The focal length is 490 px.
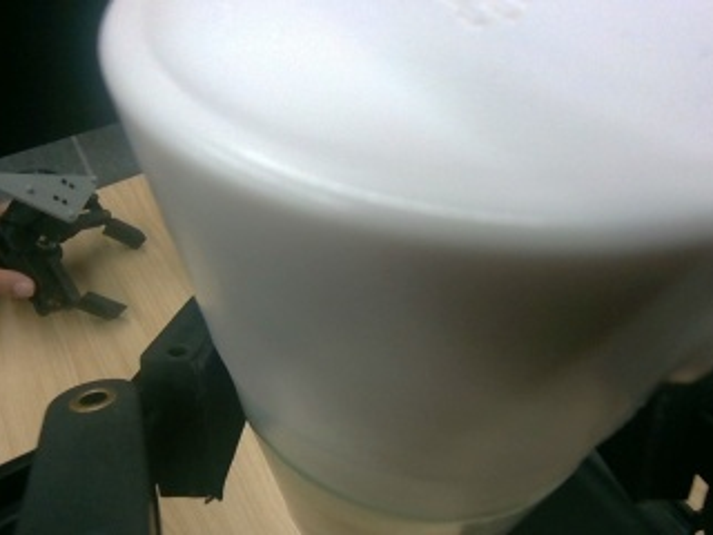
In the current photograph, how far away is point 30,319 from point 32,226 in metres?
0.09

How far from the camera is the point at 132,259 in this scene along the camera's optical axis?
19.51 inches

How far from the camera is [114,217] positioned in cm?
53.8

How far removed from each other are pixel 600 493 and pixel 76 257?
0.51 meters

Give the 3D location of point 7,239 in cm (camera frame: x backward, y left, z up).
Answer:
(-41.9, 30.1, 2.4)

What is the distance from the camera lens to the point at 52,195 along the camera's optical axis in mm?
408

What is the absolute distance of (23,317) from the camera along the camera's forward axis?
44.8 cm

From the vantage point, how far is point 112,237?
19.59 inches

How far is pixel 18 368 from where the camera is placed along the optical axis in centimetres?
41.2

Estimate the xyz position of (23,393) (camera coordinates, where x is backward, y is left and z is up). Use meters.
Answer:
(-0.396, 0.272, -0.103)

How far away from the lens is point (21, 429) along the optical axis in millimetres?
376

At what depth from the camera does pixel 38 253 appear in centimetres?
43.0

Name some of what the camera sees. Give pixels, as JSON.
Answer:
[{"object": "broad white lid", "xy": [471, 210]}]
